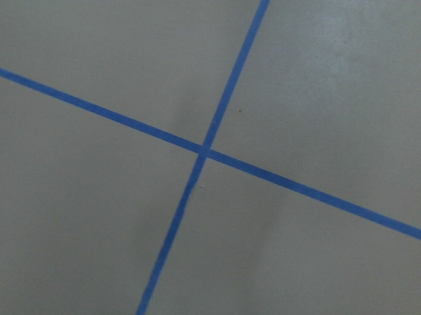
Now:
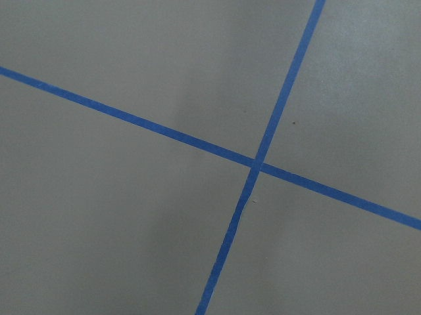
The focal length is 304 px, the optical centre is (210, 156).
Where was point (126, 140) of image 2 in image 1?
[78, 127]
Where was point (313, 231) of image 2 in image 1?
[256, 215]
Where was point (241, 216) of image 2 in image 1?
[188, 201]
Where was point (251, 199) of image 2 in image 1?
[198, 185]
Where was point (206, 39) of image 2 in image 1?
[159, 28]
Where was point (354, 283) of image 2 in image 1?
[293, 265]
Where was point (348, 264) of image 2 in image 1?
[289, 246]
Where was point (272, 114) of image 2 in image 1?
[220, 102]
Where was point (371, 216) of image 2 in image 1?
[311, 201]
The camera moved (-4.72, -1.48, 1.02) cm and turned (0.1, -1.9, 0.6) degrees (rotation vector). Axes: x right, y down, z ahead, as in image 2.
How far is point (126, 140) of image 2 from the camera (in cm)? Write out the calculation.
Same point in image 1: (78, 127)
Lens distortion: small
Corrected for the turn = (78, 127) rotated by (-0.1, 1.9, -0.6) degrees = (90, 129)
Parallax in x = 90 - 126 = -36 px
Pixels from centre = 90 - 210 = -120 px
Depth = (focal length · move right - pixels from centre · move ahead) / parallax = (304 · (-4.72) - (-120) · 1.02) / (-36) = (-1434.88 - (-122.4)) / (-36) = -1312.48 / (-36) = 36.5 cm
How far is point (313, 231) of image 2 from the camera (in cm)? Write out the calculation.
Same point in image 1: (256, 215)
Lens distortion: small
Corrected for the turn = (256, 215) rotated by (-0.1, 1.9, -0.6) degrees = (267, 215)
Parallax in x = 267 - 313 = -46 px
Pixels from centre = 267 - 210 = 57 px
Depth = (focal length · move right - pixels from centre · move ahead) / parallax = (304 · (-4.72) - 57 · 1.02) / (-46) = (-1434.88 - 58.14) / (-46) = -1493.02 / (-46) = 32.5 cm
